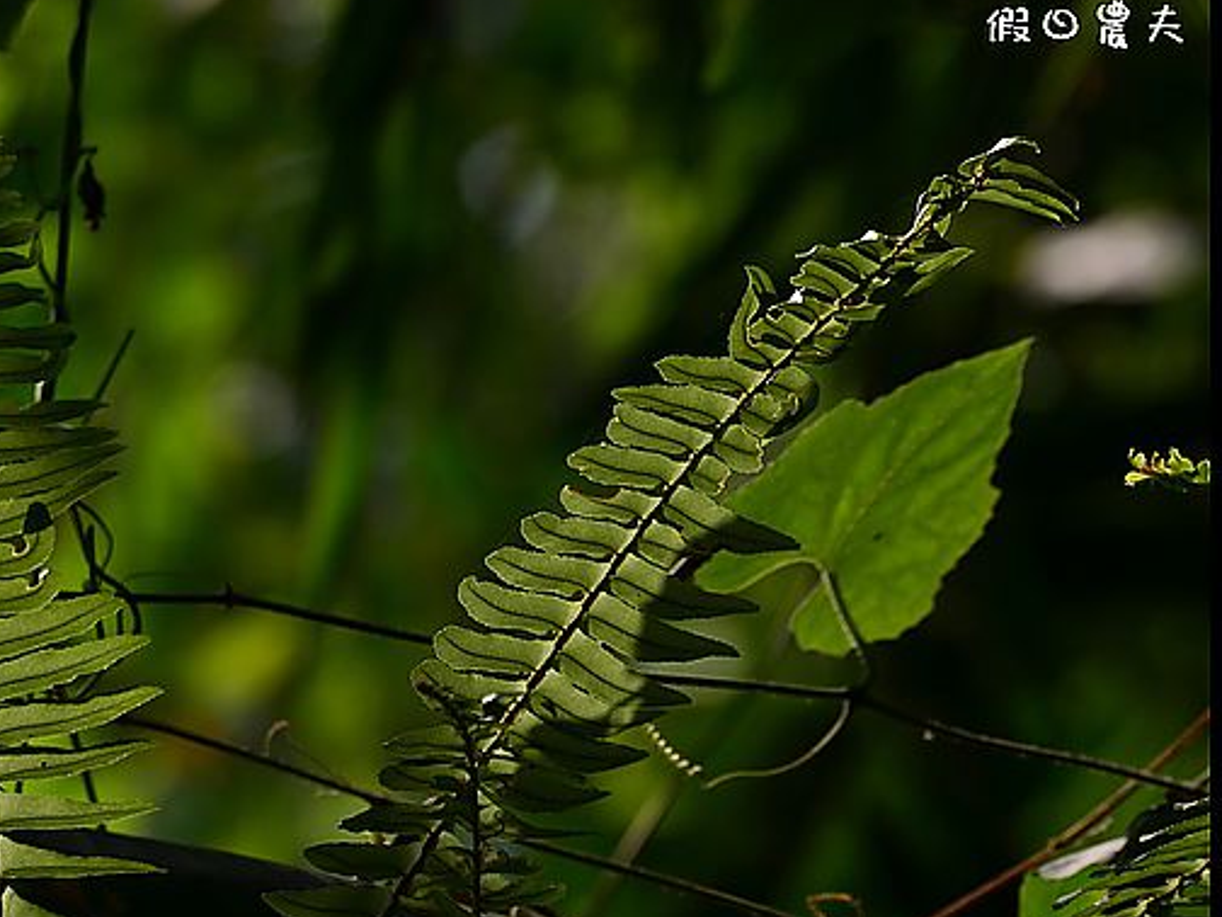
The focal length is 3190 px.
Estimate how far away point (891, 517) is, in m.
1.068
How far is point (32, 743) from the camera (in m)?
0.842
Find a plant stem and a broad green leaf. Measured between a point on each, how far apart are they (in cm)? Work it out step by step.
Plant stem: at (929, 726), depth ≈ 96.9 cm
Broad green leaf: at (883, 498), depth ≈ 106.2 cm
Difference in the image plane ≈ 6.9 cm
Depth difference = 106.2 − 96.9 = 9.3 cm
Straight-line distance = √(difference in the image plane² + depth difference²) = √(6.9² + 9.3²) = 11.6 cm
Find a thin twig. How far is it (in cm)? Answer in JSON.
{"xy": [175, 600], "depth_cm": 95.1}
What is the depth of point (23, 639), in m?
0.821
